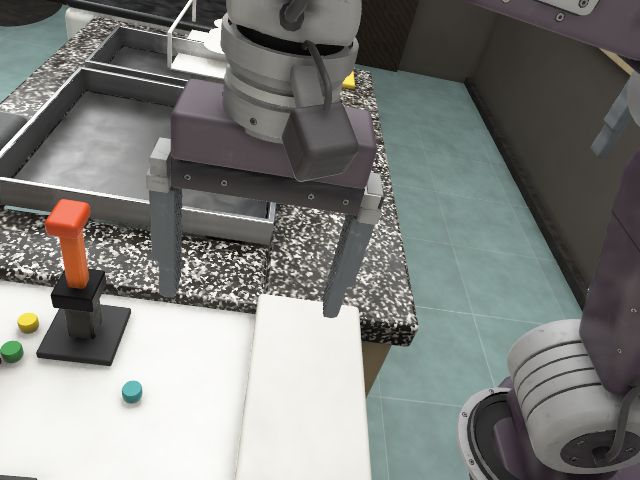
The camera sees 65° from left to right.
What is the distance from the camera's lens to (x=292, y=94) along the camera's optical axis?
0.801ft

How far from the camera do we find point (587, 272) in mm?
2411

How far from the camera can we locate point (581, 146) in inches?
102.66

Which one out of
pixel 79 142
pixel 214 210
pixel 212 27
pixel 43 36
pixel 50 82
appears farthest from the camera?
pixel 43 36

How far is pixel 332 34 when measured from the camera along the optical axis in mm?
228

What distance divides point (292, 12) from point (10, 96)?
116.7 cm

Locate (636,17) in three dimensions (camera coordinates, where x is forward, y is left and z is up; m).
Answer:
(0.221, -0.140, 0.098)

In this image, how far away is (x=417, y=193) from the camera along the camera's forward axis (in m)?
2.815

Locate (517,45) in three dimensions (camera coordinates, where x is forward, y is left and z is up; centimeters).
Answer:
(349.9, -138.5, 136.4)

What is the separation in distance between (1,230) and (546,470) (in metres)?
0.851

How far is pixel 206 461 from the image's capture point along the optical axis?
0.631 metres

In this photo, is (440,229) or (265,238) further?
(440,229)

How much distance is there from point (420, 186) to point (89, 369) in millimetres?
2413

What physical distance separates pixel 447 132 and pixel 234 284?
9.716 ft

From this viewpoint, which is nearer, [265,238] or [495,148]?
[265,238]

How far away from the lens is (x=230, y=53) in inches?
9.40

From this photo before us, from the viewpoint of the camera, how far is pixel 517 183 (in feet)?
10.187

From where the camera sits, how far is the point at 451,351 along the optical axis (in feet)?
6.528

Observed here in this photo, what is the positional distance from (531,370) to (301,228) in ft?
1.957

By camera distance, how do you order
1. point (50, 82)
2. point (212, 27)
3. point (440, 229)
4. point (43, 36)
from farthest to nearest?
point (43, 36) > point (440, 229) > point (212, 27) > point (50, 82)

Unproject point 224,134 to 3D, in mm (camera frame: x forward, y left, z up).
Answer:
(264, 51, 56)

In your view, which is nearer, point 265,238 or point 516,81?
point 265,238

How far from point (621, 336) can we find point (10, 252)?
832 mm
